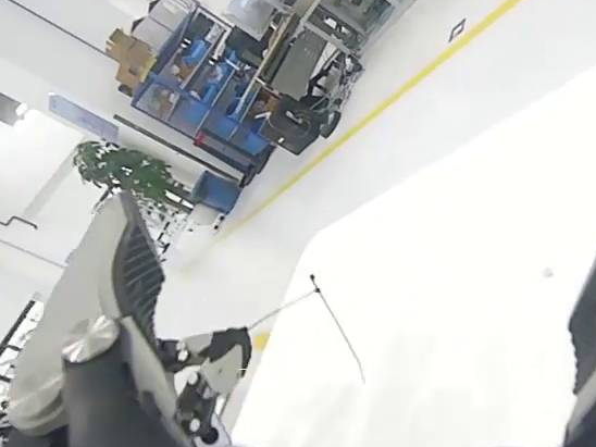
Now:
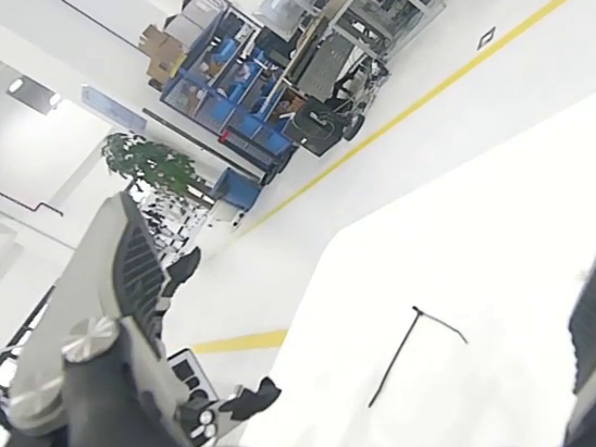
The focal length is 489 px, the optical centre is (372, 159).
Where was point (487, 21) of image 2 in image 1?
[457, 12]
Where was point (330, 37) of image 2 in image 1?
[301, 34]
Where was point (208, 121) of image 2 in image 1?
[182, 124]
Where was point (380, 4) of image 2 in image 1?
out of view
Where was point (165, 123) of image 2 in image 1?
[138, 129]
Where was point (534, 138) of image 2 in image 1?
[500, 136]
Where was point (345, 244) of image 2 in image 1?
[321, 247]
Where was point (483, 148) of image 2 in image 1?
[458, 140]
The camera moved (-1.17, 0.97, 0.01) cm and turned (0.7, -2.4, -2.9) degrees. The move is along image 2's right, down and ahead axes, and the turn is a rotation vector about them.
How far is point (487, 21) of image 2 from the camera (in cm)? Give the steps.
Same point in image 1: (457, 12)
Lens distortion: small
Corrected for the turn = (457, 12) rotated by (-0.7, 2.4, 2.9) degrees = (485, 22)
Parallax in x = 485 - 487 = -2 px, too small to triangulate
Depth ~ 277.3 cm
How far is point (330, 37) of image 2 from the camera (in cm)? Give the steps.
Same point in image 1: (301, 34)
Lens distortion: small
Corrected for the turn = (301, 34) rotated by (-0.7, 2.4, 2.9) degrees = (328, 38)
Parallax in x = 328 - 330 = -2 px, too small to triangulate
Depth ~ 448.2 cm
